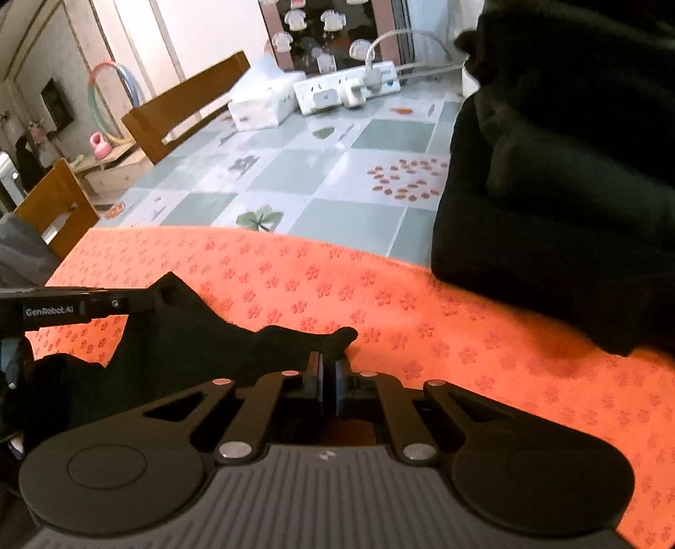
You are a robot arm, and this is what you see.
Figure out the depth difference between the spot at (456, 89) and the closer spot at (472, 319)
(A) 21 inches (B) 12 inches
B
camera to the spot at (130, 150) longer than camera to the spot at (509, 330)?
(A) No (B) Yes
B
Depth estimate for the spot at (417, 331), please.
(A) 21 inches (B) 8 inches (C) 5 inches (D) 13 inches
B
